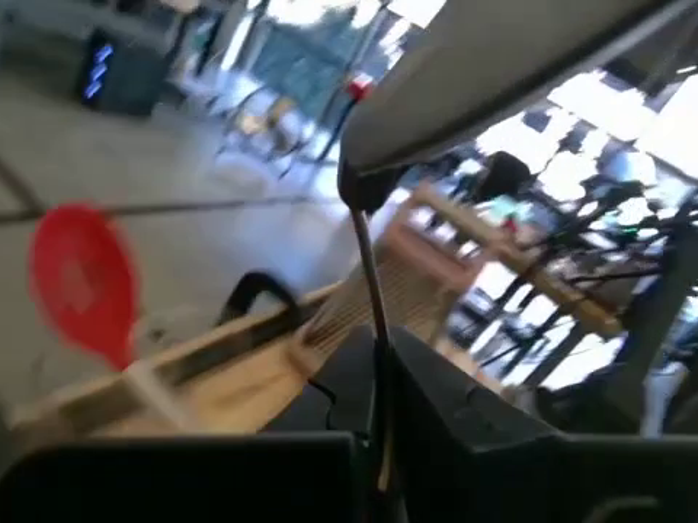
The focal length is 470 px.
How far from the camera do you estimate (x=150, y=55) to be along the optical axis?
3039mm

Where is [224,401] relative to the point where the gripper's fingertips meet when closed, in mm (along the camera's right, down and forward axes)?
(-130, 117, 346)

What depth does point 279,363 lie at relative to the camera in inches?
21.58

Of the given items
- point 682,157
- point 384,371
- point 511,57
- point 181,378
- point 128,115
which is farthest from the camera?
point 682,157

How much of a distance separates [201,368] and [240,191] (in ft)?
9.260

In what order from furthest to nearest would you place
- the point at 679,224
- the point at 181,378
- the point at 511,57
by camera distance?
the point at 679,224 → the point at 181,378 → the point at 511,57

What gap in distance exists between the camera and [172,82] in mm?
3801

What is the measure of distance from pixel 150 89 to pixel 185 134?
1.350 feet

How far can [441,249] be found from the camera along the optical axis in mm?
507

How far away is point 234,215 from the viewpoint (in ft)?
9.231

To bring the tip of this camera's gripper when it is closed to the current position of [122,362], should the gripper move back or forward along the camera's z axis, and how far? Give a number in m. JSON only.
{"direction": "forward", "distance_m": 0.195}

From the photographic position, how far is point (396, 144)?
7.6 cm

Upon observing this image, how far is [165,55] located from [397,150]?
3.578m

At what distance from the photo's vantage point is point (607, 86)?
12.382ft

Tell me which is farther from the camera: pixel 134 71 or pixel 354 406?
pixel 134 71

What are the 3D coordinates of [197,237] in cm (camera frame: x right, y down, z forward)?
(-78.1, -12.2, 240.1)

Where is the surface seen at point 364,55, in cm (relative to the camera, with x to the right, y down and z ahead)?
(13.9, -193.6, 444.6)

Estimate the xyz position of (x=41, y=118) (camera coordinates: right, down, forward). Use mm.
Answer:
(-1730, -804, 2598)

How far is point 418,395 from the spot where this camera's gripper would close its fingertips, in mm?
35

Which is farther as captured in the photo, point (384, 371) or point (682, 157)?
point (682, 157)

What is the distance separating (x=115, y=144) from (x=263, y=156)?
1.234 m

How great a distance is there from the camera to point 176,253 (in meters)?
2.202

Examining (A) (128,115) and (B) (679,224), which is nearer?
(B) (679,224)

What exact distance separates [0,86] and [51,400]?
3131mm

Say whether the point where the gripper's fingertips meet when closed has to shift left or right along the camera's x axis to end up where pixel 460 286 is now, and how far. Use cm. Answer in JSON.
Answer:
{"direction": "right", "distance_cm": 10.7}

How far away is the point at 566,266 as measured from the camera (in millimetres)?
1827

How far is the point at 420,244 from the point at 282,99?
11.399ft
